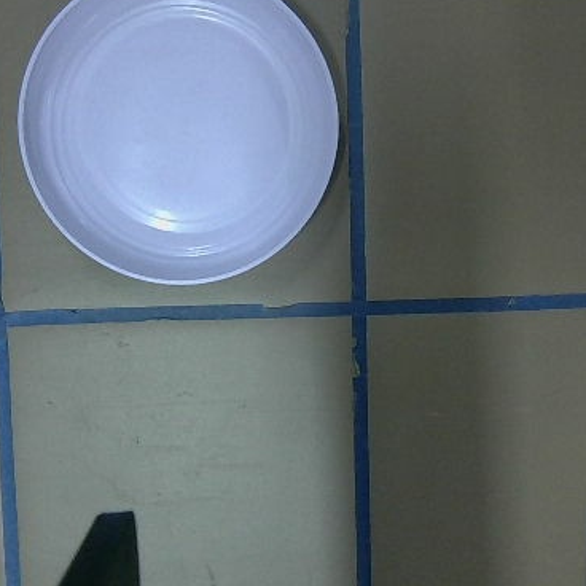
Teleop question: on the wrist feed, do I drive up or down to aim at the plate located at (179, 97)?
up
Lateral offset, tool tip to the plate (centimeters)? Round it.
left: 10 cm
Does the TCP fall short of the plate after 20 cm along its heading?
yes
